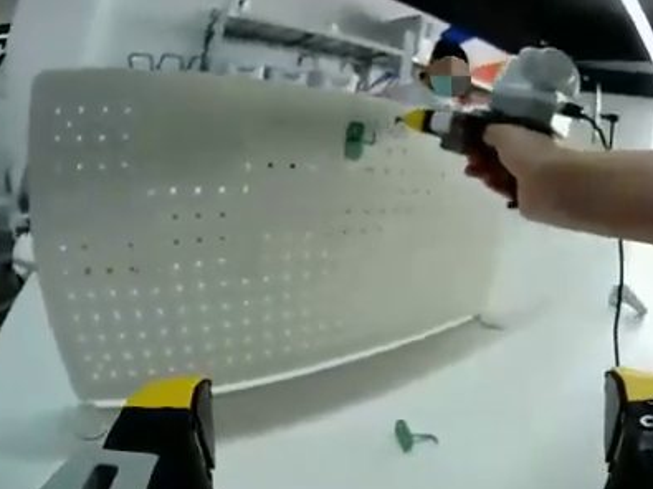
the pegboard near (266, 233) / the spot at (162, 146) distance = 15.0 cm.
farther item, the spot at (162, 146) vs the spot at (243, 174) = The spot at (243, 174).
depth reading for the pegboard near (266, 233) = 39.2 cm.
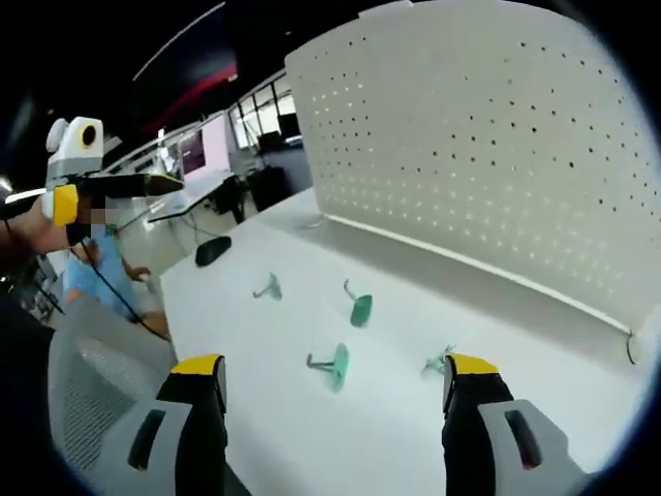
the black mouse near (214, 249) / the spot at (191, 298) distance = 13.3 cm.
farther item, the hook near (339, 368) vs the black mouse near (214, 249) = The black mouse.
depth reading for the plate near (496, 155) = 17.9 cm.
